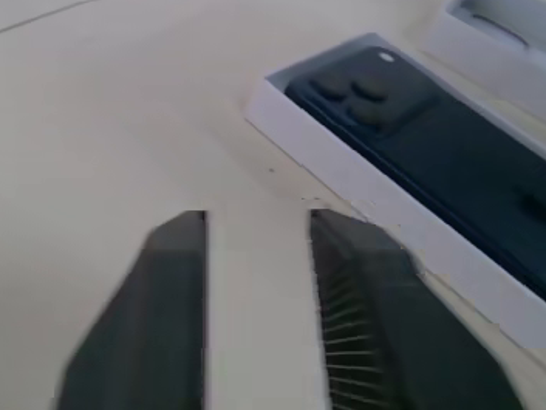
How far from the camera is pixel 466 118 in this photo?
0.269 meters

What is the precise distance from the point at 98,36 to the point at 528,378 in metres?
0.210

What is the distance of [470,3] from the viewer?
0.402 meters

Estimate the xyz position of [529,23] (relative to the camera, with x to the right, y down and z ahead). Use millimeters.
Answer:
(160, -114, 395)

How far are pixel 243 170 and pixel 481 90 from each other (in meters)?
0.176

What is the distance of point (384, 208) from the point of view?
9.01 inches

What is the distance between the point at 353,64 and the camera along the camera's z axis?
0.264 meters

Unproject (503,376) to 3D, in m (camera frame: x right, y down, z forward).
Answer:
(0.024, 0.018, 0.068)

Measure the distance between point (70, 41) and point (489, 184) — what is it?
17.8 centimetres

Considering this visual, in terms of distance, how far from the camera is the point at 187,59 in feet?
0.873

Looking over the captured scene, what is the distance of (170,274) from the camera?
7.4 cm

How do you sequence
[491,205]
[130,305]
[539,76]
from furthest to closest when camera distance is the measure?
[539,76], [491,205], [130,305]

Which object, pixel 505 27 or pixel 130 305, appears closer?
pixel 130 305

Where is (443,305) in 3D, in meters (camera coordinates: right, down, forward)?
(0.020, 0.012, 0.075)

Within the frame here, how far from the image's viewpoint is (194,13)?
0.294m

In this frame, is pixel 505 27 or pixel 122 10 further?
pixel 505 27

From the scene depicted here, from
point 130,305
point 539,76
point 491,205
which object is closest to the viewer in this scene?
point 130,305

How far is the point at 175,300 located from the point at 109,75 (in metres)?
0.190

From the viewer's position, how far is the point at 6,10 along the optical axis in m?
0.246

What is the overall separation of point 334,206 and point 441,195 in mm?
38

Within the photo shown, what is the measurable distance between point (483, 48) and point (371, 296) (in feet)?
0.968

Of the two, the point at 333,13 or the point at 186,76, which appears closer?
the point at 186,76

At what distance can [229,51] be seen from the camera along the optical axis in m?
0.282
